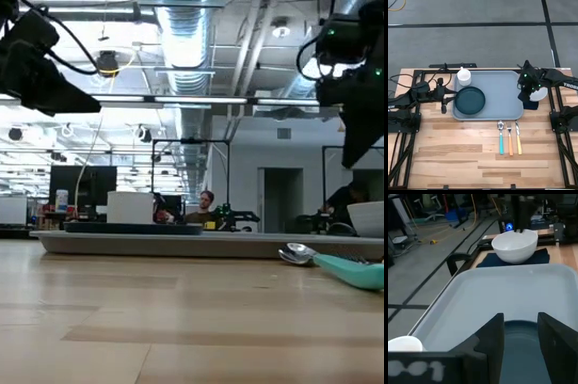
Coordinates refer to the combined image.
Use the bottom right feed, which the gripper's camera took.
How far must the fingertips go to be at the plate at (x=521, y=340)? My estimate: 229 millimeters.
